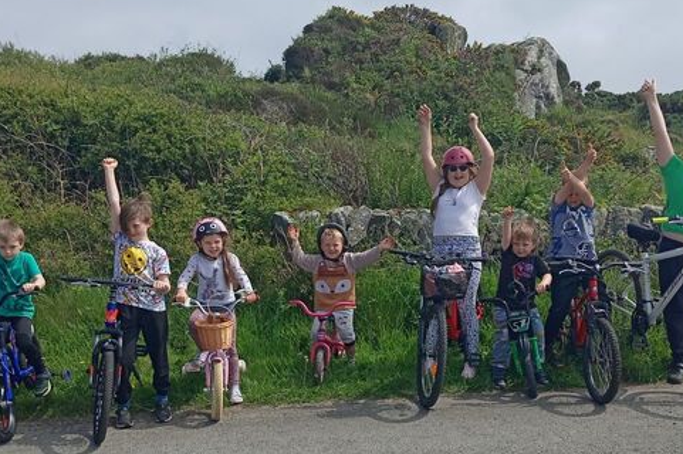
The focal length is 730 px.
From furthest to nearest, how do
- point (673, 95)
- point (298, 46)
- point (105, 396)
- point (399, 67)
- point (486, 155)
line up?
point (673, 95) → point (298, 46) → point (399, 67) → point (486, 155) → point (105, 396)

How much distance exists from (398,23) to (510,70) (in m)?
5.00

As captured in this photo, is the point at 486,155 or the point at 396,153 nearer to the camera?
the point at 486,155

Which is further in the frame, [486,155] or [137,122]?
[137,122]

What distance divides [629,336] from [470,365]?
57.8 inches

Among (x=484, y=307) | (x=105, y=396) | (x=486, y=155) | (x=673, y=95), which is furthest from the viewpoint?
(x=673, y=95)

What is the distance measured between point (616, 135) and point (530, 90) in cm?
477

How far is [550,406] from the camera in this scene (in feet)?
17.9

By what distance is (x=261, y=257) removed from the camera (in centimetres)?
740

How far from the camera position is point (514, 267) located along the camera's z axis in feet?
19.9

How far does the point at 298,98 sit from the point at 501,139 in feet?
13.9

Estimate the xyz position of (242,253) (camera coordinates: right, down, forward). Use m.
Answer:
(-1.01, 0.27, 7.46)

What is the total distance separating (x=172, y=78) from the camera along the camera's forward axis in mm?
15756

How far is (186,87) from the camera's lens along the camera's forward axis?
576 inches

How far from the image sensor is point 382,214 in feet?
25.5

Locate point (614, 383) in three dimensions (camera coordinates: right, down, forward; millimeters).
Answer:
(1977, 1137, 5323)

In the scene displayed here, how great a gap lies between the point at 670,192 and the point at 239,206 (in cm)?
455

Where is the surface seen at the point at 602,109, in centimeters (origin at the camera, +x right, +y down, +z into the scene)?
(760, -341, 2123)

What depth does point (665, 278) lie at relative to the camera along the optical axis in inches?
239

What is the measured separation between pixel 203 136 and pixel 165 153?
54 centimetres

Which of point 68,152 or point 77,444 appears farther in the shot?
point 68,152

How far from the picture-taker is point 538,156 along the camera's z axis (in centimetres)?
1130

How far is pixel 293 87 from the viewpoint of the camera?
16.0 meters
